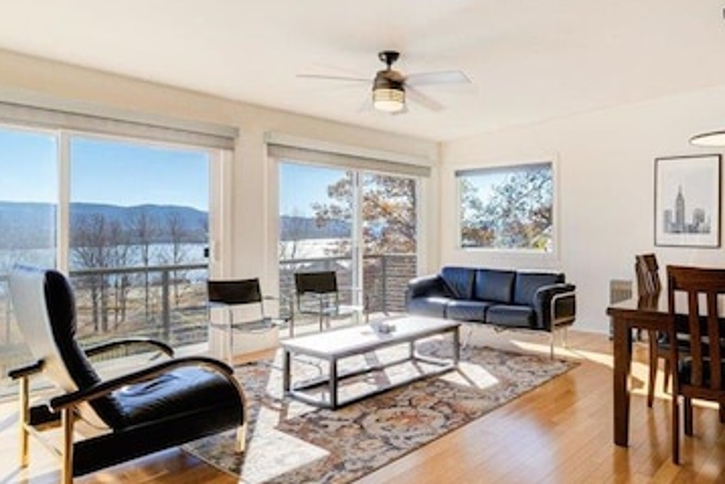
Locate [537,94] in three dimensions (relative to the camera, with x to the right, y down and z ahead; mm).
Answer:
(1762, -1474, 4847)

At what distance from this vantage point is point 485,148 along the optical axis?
6.64 meters

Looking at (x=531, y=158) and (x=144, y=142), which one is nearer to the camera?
(x=144, y=142)

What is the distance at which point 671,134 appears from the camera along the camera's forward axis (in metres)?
4.87

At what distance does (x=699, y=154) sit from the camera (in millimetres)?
4653

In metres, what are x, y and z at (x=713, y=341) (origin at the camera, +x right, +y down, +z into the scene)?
(1.76, 0.50, 2.31)

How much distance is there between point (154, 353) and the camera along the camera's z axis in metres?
4.69

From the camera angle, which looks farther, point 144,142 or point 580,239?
point 580,239

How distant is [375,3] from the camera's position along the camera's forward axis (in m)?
3.02

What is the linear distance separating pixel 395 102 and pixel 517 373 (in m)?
2.40

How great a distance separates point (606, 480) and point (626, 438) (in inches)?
18.1

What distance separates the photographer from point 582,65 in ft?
13.3

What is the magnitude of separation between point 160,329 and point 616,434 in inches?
151

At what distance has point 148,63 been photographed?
4262 millimetres

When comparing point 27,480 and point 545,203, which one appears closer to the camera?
point 27,480

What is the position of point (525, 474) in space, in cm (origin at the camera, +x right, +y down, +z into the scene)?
(83, 116, 252)

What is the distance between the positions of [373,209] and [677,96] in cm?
369

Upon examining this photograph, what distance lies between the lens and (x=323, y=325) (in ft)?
18.2

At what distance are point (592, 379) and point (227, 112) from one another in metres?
4.06

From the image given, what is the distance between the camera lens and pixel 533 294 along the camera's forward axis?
17.3 feet

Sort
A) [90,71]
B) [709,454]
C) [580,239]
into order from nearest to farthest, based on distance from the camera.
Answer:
[709,454] → [90,71] → [580,239]

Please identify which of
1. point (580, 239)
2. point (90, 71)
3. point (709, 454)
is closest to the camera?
point (709, 454)

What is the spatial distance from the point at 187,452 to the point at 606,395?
8.97 ft
